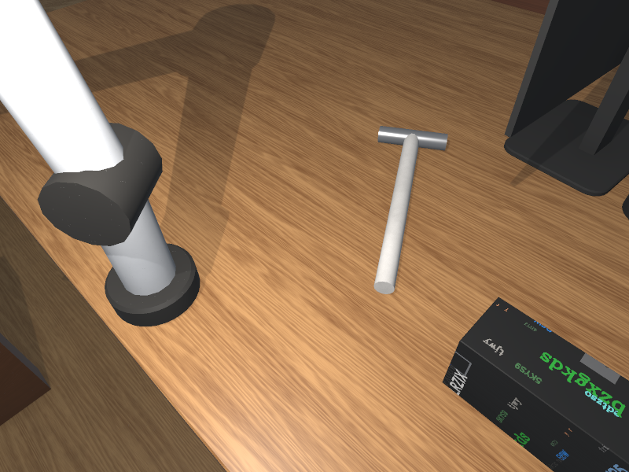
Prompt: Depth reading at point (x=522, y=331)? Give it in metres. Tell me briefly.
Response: In camera coordinates, point (x=522, y=331) has a depth of 0.409m.

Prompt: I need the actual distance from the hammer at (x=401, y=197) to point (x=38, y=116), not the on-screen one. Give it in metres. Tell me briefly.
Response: The segment joining the hammer at (x=401, y=197) and point (x=38, y=116) has a length of 0.439m.

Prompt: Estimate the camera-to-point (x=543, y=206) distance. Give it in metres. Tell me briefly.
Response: The distance from the camera to point (x=543, y=206) is 0.642m.

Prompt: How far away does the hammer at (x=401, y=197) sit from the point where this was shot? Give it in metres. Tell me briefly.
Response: Along the camera's viewing axis, the hammer at (x=401, y=197) is 0.626m out.

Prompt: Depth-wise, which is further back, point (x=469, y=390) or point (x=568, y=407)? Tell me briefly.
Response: Checking point (x=469, y=390) against point (x=568, y=407), the farther from the camera turns out to be point (x=469, y=390).

